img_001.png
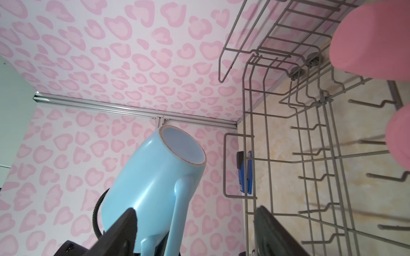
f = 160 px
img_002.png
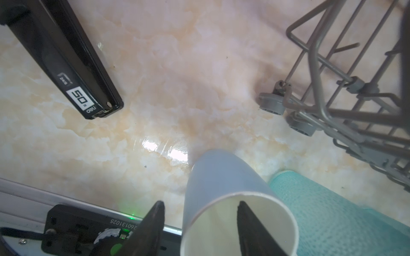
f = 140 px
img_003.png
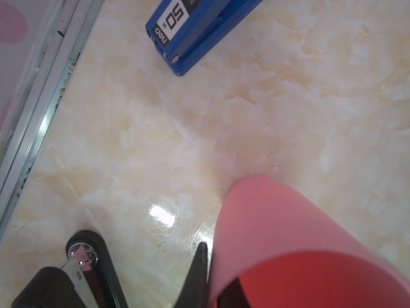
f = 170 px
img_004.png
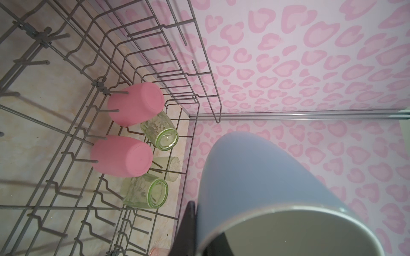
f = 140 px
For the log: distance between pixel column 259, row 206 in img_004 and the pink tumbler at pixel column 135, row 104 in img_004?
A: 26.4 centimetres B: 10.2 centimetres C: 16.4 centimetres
A
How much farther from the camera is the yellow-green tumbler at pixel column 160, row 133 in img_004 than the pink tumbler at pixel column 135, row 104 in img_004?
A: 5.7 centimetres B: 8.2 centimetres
B
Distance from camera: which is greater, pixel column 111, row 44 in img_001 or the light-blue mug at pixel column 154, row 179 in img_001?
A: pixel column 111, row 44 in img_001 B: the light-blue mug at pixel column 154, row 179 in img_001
A
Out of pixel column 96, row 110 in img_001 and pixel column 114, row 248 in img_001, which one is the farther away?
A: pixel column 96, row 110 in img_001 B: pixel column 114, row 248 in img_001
A
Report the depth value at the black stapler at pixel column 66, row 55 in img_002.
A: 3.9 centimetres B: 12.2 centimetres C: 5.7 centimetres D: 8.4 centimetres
B
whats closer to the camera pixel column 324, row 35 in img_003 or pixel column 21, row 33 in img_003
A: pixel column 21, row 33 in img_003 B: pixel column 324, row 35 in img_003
B
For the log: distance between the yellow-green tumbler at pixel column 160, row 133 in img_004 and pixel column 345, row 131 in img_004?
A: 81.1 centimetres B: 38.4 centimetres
A
